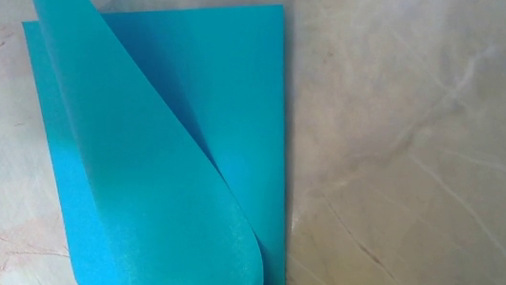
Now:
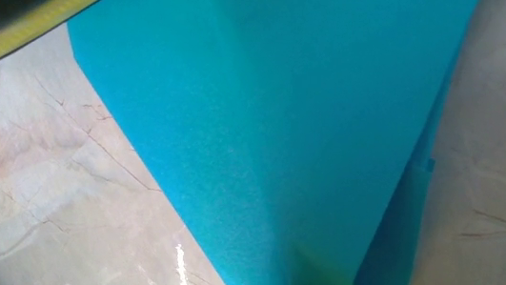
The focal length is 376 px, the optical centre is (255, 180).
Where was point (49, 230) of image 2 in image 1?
out of view
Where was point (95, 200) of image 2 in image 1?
out of view
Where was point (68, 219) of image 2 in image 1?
out of view
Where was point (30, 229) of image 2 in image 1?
out of view
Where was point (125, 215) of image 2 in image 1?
out of view
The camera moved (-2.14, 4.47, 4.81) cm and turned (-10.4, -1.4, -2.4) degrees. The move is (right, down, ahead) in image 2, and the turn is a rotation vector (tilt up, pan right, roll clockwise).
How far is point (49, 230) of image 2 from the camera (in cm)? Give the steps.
In image 1: out of view, so can't triangulate
Estimated depth ≈ 19.0 cm
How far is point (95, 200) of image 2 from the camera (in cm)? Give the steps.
In image 1: out of view, so can't triangulate
Estimated depth ≈ 14.3 cm
